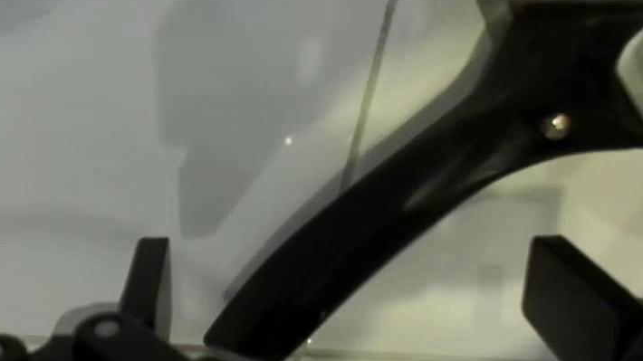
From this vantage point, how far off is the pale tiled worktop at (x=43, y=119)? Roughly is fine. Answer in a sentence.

The distance from the camera to the pale tiled worktop at (x=43, y=119) is 15 cm.

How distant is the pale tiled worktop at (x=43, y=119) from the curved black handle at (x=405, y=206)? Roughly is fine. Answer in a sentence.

Measured in 3D, the distance from the curved black handle at (x=405, y=206) to the pale tiled worktop at (x=43, y=119) is 9 cm.

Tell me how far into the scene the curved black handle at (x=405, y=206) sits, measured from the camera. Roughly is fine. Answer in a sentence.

In camera coordinates, the curved black handle at (x=405, y=206) has a depth of 16 cm.

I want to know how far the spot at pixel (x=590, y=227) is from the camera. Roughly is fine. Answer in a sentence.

From the lens, the spot at pixel (x=590, y=227) is about 21 cm away.

